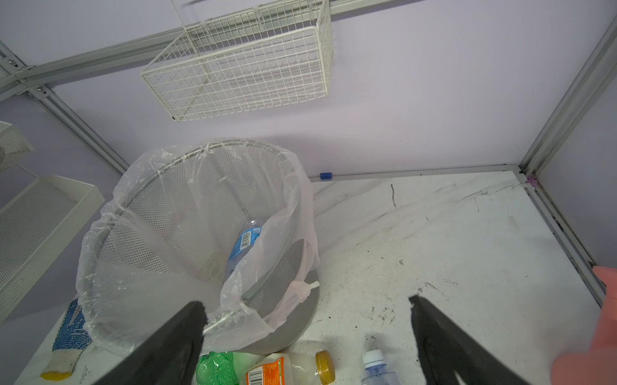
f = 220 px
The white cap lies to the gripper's right.
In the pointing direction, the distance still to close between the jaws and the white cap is 123 mm.
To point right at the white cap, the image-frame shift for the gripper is down.
